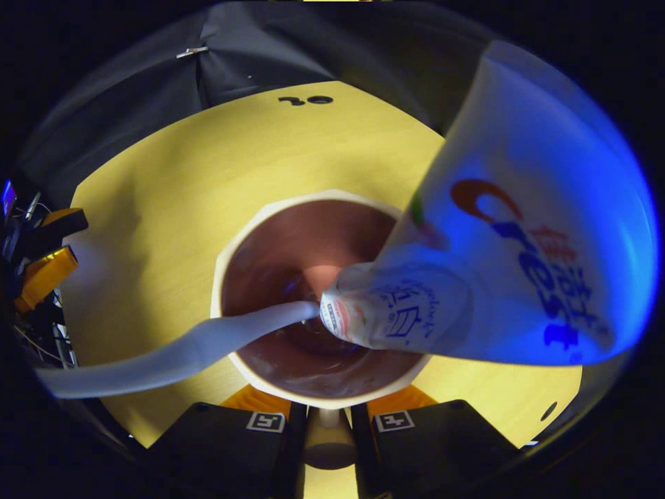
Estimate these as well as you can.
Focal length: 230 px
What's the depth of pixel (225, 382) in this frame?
Depth: 5.9 inches.

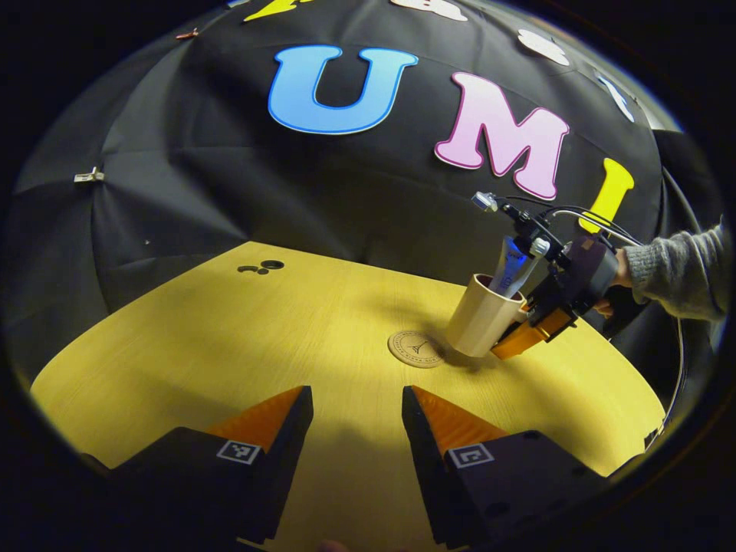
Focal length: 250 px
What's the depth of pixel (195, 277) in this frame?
Depth: 14.6 inches.

